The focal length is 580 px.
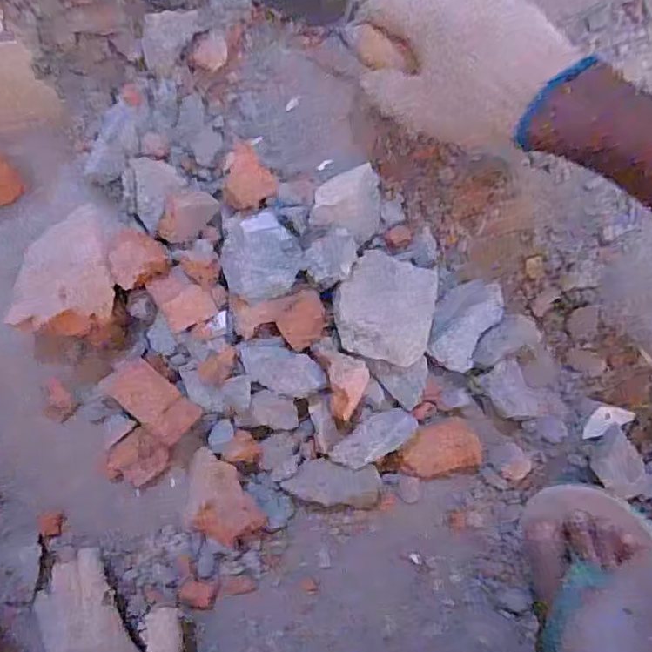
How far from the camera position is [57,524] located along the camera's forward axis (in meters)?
0.47

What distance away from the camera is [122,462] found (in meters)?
0.48

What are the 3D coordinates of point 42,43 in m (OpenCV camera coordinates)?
(-0.226, -0.220, 0.474)

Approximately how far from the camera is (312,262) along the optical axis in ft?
1.56

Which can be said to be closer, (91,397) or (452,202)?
(91,397)

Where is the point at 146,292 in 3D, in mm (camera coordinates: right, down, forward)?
(-150, -27, 479)

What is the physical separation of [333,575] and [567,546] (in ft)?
0.65

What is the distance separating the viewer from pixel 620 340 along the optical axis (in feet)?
1.84

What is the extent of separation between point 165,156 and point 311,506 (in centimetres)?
32.2

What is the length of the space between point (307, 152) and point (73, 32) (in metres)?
0.22

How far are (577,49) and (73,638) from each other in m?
0.68

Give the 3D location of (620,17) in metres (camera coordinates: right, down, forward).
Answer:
(0.255, -0.266, 0.607)

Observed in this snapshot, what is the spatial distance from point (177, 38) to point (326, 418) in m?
0.33

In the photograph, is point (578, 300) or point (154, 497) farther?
point (578, 300)

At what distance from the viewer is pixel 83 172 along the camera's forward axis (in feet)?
1.73

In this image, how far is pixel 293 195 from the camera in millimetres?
517

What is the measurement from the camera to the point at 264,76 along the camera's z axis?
0.56 meters

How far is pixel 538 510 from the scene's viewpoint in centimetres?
51.4

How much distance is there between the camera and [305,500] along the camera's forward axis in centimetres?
49.3

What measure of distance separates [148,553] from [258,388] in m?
0.18
